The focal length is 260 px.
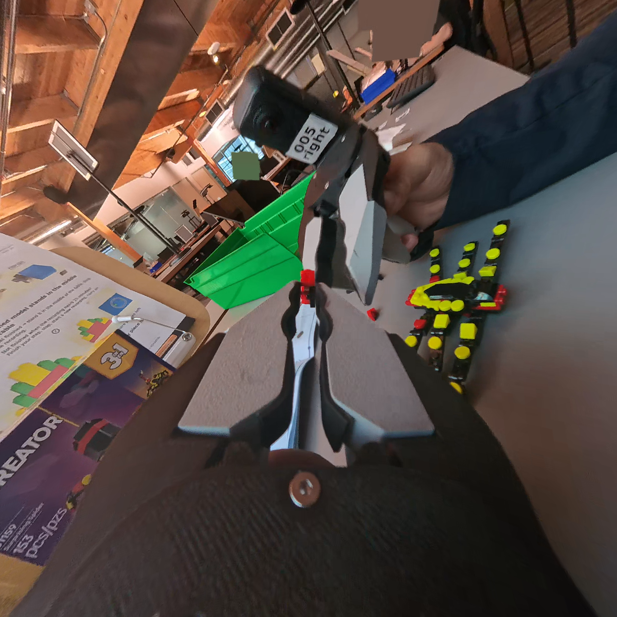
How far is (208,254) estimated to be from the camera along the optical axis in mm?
2140

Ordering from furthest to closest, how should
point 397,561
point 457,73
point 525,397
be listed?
point 457,73
point 525,397
point 397,561

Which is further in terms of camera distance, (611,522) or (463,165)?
(463,165)

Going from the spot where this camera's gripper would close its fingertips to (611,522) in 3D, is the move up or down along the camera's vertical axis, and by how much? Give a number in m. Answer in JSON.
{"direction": "down", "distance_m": 0.091}

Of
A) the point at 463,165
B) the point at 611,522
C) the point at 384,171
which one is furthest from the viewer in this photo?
the point at 463,165

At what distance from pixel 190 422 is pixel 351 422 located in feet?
0.14

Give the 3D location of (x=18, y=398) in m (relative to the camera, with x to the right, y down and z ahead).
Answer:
(-0.280, 0.087, 0.250)

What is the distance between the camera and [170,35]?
3.16 m

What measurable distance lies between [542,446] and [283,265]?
1.107 ft

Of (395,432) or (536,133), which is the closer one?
(395,432)

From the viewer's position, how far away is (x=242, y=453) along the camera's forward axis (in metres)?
0.06

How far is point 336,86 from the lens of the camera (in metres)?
4.88

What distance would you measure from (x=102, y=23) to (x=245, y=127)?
17.056 feet

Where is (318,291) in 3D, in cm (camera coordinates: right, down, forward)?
(0.5, -0.8, 12.3)

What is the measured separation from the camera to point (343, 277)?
21.3 cm

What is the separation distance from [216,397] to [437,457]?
0.187 ft

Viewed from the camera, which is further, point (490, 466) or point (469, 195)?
point (469, 195)

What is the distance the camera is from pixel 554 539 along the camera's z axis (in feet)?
0.32

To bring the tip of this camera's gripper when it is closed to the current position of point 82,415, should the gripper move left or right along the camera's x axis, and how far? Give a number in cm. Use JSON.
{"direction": "left", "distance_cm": 17.3}

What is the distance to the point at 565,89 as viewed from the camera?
0.666 ft

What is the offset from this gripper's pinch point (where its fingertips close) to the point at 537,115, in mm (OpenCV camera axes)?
(185, -141, 57)

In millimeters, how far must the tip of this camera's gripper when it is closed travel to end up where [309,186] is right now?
138

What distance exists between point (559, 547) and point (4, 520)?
286 millimetres

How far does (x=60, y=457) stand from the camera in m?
0.18

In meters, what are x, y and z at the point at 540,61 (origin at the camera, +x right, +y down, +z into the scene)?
(2.158, -2.298, 2.412)

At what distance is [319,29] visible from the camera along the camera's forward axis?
10.635 ft

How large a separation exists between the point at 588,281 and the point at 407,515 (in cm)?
19.1
